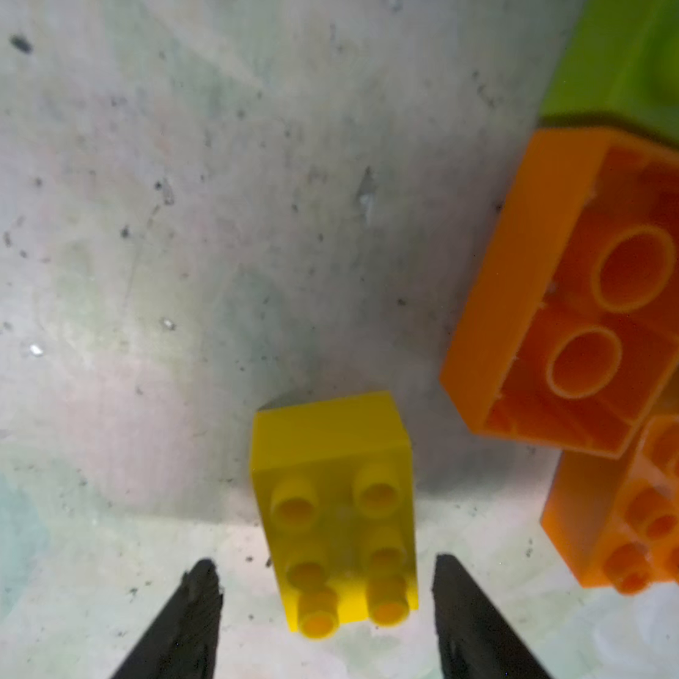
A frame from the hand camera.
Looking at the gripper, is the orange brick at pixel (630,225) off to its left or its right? Right
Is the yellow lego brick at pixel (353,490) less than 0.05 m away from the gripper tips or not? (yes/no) Yes
